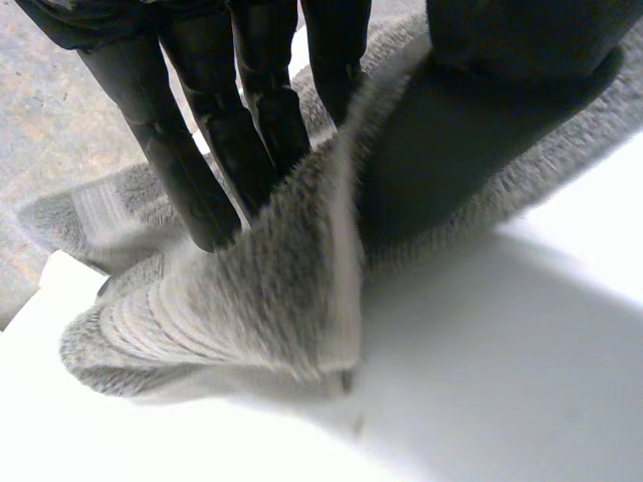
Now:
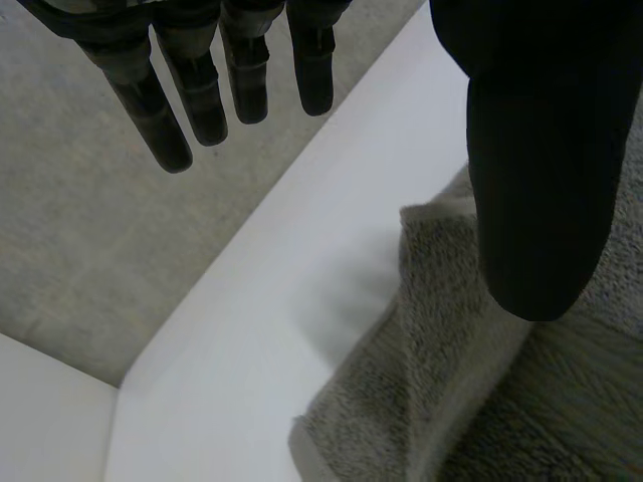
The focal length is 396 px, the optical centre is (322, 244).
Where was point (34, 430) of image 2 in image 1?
out of view
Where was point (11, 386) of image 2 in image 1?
out of view
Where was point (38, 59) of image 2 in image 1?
out of view
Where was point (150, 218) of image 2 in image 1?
[46, 164]
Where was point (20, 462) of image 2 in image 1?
out of view
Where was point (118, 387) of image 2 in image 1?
[2, 330]
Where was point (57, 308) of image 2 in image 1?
out of view
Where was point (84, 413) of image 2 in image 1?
out of view
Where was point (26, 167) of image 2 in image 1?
out of view
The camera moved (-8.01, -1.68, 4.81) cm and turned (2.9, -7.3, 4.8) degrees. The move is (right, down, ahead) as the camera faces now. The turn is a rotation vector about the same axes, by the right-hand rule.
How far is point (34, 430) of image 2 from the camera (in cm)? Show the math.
Same point in image 1: out of view, so can't triangulate
Depth ≈ 40.3 cm
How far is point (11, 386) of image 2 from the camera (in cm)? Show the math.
Same point in image 1: out of view, so can't triangulate
Depth ≈ 43.2 cm
